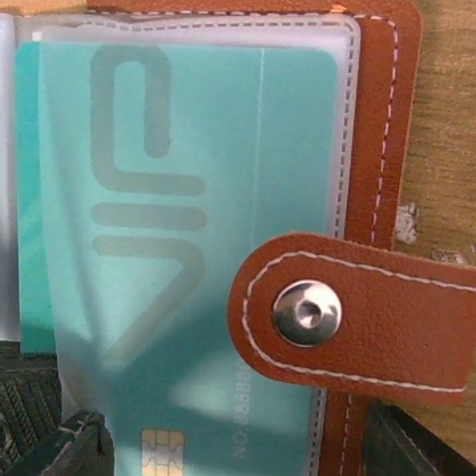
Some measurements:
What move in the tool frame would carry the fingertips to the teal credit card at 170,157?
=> Move the gripper 1 cm left, 5 cm up and 1 cm forward.
